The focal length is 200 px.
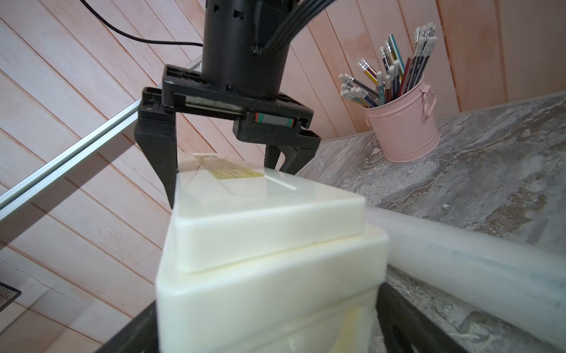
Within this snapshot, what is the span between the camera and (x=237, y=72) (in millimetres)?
107

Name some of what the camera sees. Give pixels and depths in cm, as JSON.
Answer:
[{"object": "held box", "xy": [271, 259], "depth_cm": 6.1}]

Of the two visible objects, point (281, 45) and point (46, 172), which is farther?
point (46, 172)

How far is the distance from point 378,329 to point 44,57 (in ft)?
2.371

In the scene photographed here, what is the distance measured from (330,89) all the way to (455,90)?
0.913 feet

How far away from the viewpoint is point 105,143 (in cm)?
43.5

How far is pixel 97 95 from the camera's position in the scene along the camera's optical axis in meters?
0.447

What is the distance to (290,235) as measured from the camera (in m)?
0.064

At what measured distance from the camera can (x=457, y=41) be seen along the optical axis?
0.348m

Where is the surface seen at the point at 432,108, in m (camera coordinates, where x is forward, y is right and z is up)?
(0.306, 0.239, 0.105)

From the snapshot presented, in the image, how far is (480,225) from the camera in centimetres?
22.1

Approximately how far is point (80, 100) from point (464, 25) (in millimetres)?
752

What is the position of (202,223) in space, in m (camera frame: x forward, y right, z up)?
(0.052, -0.020, -0.011)

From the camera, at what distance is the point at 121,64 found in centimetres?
46.9

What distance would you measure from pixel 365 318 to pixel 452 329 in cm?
17.9

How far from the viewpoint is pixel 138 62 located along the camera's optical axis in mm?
485

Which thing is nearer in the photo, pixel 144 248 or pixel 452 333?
pixel 452 333

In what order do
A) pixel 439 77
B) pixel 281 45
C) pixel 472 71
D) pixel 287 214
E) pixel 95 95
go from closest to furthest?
pixel 287 214 → pixel 281 45 → pixel 472 71 → pixel 439 77 → pixel 95 95
